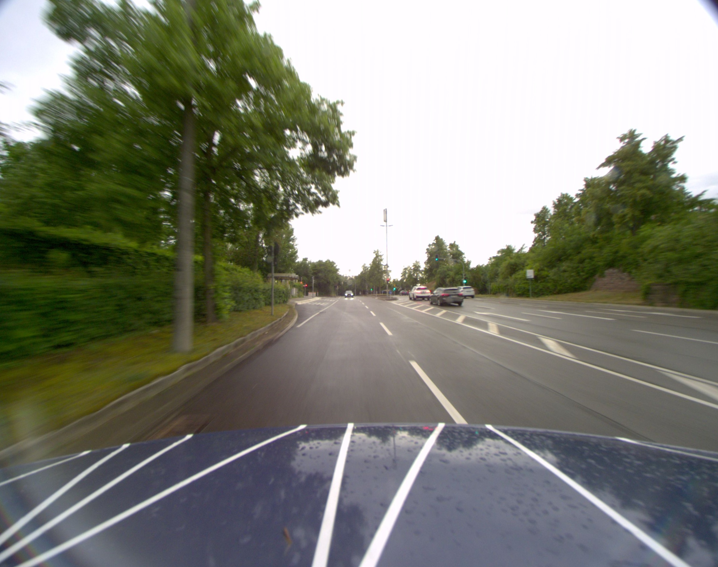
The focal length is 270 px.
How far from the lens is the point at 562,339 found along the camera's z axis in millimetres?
8338

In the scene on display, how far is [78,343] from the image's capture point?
413 centimetres

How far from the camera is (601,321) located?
38.6 feet

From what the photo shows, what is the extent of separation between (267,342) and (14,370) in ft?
15.2

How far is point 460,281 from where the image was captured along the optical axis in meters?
53.8

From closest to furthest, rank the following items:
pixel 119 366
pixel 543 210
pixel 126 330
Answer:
1. pixel 119 366
2. pixel 126 330
3. pixel 543 210

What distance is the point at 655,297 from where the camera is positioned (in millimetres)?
14928

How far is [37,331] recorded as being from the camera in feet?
12.1

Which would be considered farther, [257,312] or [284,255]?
[284,255]

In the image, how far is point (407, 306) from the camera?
23202 mm

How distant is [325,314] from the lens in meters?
16.6

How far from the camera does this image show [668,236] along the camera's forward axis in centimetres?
1503

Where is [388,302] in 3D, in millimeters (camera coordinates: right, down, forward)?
(3186, 2098, 29713)

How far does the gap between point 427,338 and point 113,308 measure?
7.82m

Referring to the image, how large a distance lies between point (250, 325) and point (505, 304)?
21571 mm

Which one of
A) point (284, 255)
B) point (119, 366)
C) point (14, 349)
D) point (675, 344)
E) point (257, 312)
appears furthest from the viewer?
point (284, 255)

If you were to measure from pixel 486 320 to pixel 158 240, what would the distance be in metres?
13.4

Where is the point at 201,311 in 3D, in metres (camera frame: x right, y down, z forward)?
(-4.66, 0.84, 7.77)

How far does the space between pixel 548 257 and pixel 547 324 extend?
67.7 feet

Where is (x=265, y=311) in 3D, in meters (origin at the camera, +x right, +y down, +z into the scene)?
(-4.54, 1.38, 12.80)

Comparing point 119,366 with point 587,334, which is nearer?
point 119,366

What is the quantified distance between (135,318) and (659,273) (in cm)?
2351

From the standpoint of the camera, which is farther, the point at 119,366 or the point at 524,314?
the point at 524,314
